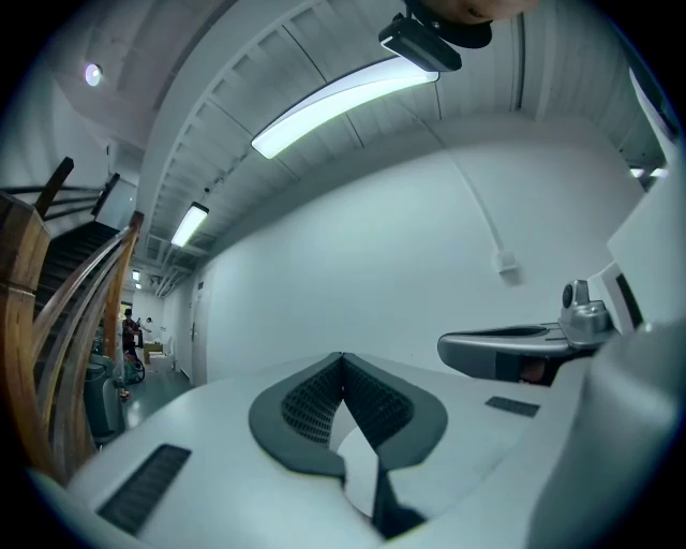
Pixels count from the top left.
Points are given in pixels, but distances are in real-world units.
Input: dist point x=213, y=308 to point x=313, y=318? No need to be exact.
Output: ~182 cm
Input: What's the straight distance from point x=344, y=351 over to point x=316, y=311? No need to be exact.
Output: ~32 cm
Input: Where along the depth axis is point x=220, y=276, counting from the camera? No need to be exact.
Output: ~201 cm
